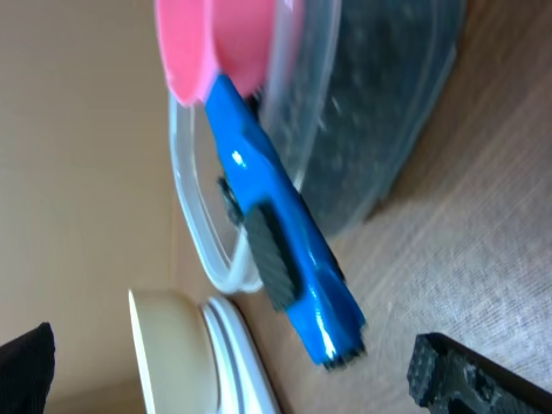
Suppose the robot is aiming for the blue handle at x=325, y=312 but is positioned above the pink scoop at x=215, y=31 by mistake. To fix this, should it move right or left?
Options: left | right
right
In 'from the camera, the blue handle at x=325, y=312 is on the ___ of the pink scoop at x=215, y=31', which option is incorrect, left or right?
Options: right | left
left
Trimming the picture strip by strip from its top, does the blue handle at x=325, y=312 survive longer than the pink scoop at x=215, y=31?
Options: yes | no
yes
